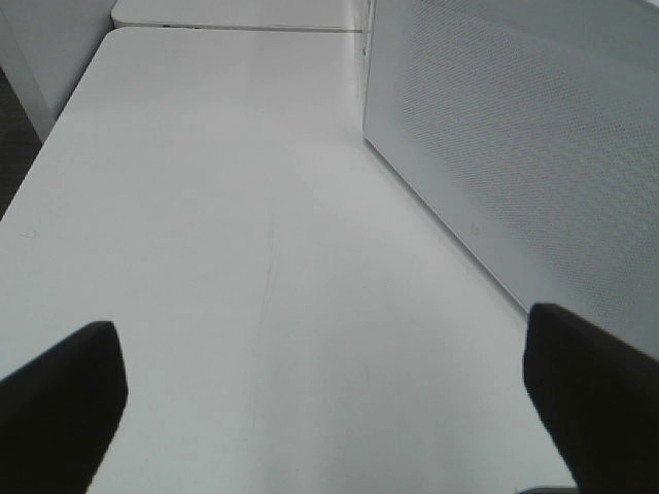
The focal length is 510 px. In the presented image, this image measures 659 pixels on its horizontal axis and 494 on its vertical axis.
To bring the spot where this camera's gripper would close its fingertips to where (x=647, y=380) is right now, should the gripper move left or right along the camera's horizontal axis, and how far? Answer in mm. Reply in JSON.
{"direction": "right", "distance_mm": 53}

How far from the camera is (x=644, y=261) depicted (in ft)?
0.975

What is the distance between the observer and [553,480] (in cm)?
33.8

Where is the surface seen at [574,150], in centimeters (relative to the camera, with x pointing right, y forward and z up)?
(15.0, 31.3, 4.5)

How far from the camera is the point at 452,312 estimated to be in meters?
0.419

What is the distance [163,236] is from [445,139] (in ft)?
0.869

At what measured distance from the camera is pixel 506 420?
363mm

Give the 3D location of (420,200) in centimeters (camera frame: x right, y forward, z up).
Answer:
(9.2, 50.0, 2.4)

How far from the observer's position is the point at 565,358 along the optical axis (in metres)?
0.104

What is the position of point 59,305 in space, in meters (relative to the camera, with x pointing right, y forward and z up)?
(-0.219, 0.418, -0.066)

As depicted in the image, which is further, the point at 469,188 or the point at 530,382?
the point at 469,188

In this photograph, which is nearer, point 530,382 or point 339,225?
point 530,382

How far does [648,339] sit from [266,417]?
0.829 feet

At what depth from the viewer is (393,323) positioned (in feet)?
1.349

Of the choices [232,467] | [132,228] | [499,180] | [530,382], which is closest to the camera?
[530,382]

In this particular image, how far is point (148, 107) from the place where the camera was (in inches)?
23.15

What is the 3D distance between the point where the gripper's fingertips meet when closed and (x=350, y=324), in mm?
294

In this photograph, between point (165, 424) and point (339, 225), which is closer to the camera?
point (165, 424)

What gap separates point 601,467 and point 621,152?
9.32 inches

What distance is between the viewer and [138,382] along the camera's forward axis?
1.238ft

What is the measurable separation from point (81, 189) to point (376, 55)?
0.313 m

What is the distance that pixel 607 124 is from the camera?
28.6 cm

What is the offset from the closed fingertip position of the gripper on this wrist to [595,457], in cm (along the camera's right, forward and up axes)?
(5.0, -2.5, -1.2)

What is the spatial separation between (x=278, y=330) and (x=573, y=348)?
1.058ft

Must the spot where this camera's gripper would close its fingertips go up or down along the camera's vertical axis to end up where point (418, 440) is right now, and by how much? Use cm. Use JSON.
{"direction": "down", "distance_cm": 11.8}

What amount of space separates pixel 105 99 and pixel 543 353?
1.964 ft

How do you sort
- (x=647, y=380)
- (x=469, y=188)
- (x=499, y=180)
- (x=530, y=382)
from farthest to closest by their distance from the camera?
(x=469, y=188) > (x=499, y=180) > (x=530, y=382) > (x=647, y=380)
